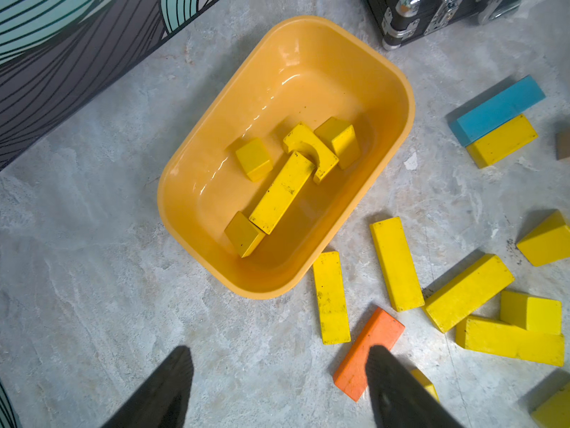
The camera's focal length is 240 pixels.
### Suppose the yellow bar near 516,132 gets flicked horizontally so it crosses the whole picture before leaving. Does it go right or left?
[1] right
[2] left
[2]

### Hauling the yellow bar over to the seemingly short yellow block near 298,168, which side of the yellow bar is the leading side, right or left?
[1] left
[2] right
[1]

